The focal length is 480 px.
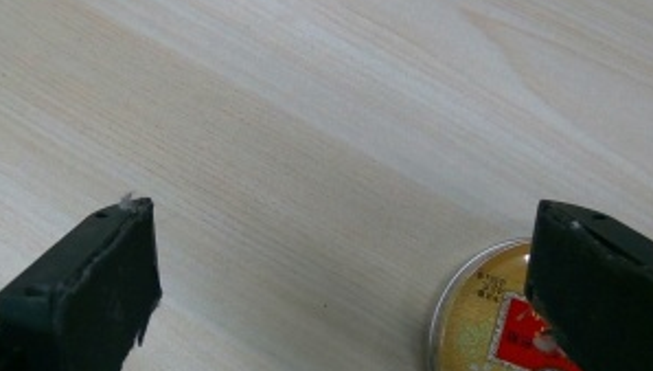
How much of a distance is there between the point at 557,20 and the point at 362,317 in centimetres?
13.5

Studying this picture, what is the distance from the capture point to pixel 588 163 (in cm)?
17.6

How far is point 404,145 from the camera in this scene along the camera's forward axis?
17.6 centimetres

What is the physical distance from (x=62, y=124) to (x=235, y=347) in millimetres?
105

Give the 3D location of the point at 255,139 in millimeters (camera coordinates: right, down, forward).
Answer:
(-26, -17, 175)

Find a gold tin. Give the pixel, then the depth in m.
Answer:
(483, 369), 0.138 m

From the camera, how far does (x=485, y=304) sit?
141 mm

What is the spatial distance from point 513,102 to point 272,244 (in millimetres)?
103

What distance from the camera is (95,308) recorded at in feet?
0.225

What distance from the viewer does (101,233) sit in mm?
77

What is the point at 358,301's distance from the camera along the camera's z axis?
6.44 inches

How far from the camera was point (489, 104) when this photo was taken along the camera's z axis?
0.592ft

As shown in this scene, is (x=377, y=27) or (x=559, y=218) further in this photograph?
(x=377, y=27)

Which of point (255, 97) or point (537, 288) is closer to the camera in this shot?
point (537, 288)

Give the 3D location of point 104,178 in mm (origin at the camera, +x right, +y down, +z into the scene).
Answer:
(-82, -2, 170)

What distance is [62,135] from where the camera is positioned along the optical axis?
6.84 inches

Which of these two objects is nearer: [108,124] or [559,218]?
[559,218]

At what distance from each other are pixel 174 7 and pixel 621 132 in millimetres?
175
